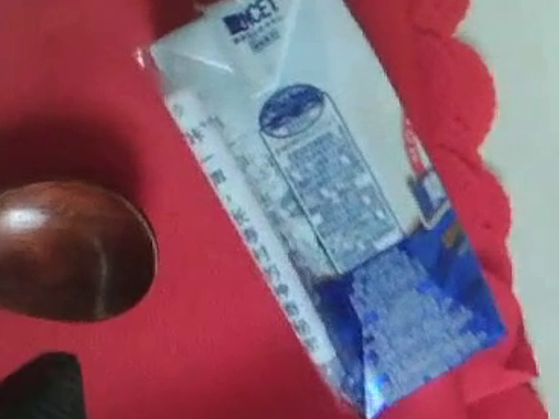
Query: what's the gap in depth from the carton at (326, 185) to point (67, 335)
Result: 0.047 m.
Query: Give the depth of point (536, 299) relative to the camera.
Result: 0.237 m.
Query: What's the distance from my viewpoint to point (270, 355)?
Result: 0.221 m.
